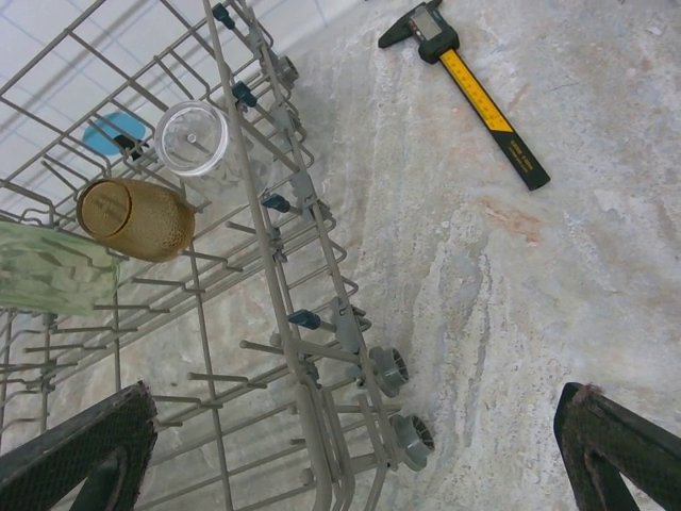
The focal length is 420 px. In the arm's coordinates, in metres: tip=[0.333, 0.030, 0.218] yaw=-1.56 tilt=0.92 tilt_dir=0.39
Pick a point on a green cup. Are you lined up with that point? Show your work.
Green cup: pixel (48, 272)
Where the gripper would land if lowered vertically: (496, 417)
Gap right in the picture ≈ -0.349 m
Gap up in the picture ≈ 0.120 m
Picture right, in the arm's axes = (cos(yaw), sin(yaw)) = (cos(-1.56), sin(-1.56)) = (0.011, -1.000)
Picture up, in the arm's axes = (-sin(yaw), cos(yaw)) = (1.000, 0.011)
Move = gap right * picture right + gap up * picture up = -0.349 * (0.011, -1.000) + 0.120 * (1.000, 0.011) = (0.116, 0.350) m
Goal = tip + move = (0.333, 0.030) + (0.116, 0.350) = (0.449, 0.380) m
Length of the move = sqrt(0.116^2 + 0.350^2) = 0.369 m
Lined up (within 0.02 m)? 0.369 >= 0.02, so no
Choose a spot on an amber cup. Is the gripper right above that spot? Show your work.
Amber cup: pixel (134, 220)
Where the gripper would land if lowered vertically: (496, 417)
Gap right in the picture ≈ -0.247 m
Gap up in the picture ≈ 0.150 m
Picture right, in the arm's axes = (cos(yaw), sin(yaw)) = (cos(-1.56), sin(-1.56)) = (0.011, -1.000)
Picture up, in the arm's axes = (-sin(yaw), cos(yaw)) = (1.000, 0.011)
Move = gap right * picture right + gap up * picture up = -0.247 * (0.011, -1.000) + 0.150 * (1.000, 0.011) = (0.147, 0.249) m
Goal = tip + move = (0.333, 0.030) + (0.147, 0.249) = (0.480, 0.279) m
Length of the move = sqrt(0.147^2 + 0.249^2) = 0.289 m
Lined up (within 0.02 m)? 0.289 >= 0.02, so no
